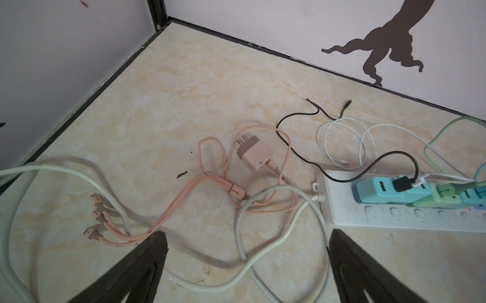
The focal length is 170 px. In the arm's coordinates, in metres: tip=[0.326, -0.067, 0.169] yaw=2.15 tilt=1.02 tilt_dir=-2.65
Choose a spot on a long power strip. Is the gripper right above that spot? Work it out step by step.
Long power strip: at (345, 212)
Going straight down, the gripper lands at: (228, 250)
Error right in the picture ≈ 0.165 m
Error up in the picture ≈ 0.042 m
Picture right, in the arm's axes = (cos(yaw), sin(yaw)) = (cos(2.15), sin(2.15)) = (-0.547, 0.837)
Picture up, in the arm's axes = (-sin(yaw), cos(yaw)) = (-0.837, -0.547)
Move = error right · picture right + error up · picture up = 0.165 · (-0.547, 0.837) + 0.042 · (-0.837, -0.547) = (-0.125, 0.115) m
Goal = tip + move = (0.326, -0.067) + (-0.125, 0.115) = (0.201, 0.048) m
Distance to move = √((-0.125)² + 0.115²) = 0.170 m
Lined up (within 0.02 m)? 0.170 ≥ 0.02, so no
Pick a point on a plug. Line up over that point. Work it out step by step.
Plug: at (254, 153)
Going straight down, the gripper lands at: (228, 250)
Error right in the picture ≈ 0.035 m
Error up in the picture ≈ 0.128 m
Picture right, in the arm's axes = (cos(yaw), sin(yaw)) = (cos(2.15), sin(2.15)) = (-0.547, 0.837)
Picture up, in the arm's axes = (-sin(yaw), cos(yaw)) = (-0.837, -0.547)
Move = error right · picture right + error up · picture up = 0.035 · (-0.547, 0.837) + 0.128 · (-0.837, -0.547) = (-0.126, -0.041) m
Goal = tip + move = (0.326, -0.067) + (-0.126, -0.041) = (0.200, -0.108) m
Distance to move = √((-0.126)² + (-0.041)²) = 0.133 m
Lined up already (within 0.02 m)? 0.133 ≥ 0.02, so no
